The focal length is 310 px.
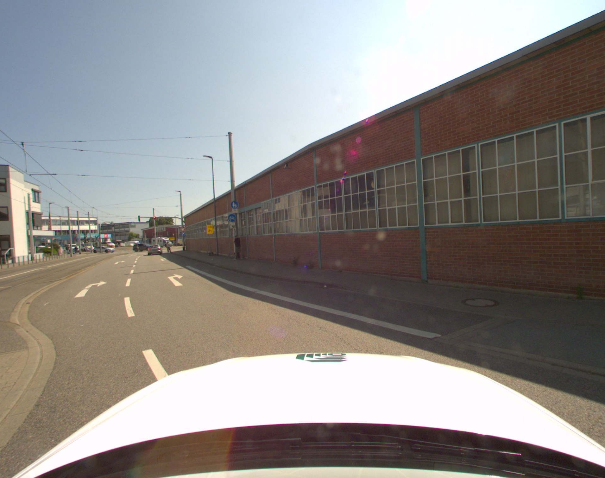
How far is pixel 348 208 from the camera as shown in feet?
40.2

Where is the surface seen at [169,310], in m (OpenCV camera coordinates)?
(-3.15, 1.69, 7.50)

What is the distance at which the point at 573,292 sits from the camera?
5994mm

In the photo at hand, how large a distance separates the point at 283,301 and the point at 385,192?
15.9 feet

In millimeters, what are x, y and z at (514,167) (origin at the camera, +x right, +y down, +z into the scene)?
(4850, -1601, 6769)

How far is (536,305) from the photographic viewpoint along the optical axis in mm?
5888

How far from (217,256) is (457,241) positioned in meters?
23.6

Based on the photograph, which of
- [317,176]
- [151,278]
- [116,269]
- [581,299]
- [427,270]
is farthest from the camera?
[116,269]

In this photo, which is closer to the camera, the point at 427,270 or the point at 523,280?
the point at 523,280

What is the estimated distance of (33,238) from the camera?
48.3 metres

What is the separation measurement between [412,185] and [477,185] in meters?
2.16

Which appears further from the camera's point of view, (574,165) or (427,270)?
(427,270)

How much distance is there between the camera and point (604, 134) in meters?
5.66

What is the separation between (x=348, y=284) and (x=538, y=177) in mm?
5541

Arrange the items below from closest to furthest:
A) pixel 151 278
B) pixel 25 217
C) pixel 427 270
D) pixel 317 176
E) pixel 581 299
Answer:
pixel 581 299
pixel 427 270
pixel 317 176
pixel 151 278
pixel 25 217

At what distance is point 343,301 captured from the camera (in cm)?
740

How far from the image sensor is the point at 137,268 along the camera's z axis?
21.7 meters

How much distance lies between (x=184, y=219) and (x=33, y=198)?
22.0 metres

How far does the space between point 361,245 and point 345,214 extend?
1.39m

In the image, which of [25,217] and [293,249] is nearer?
[293,249]

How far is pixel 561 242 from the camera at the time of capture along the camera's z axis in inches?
242

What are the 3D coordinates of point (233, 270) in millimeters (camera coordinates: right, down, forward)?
(-3584, 1614, 16216)

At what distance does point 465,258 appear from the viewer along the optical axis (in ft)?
25.7
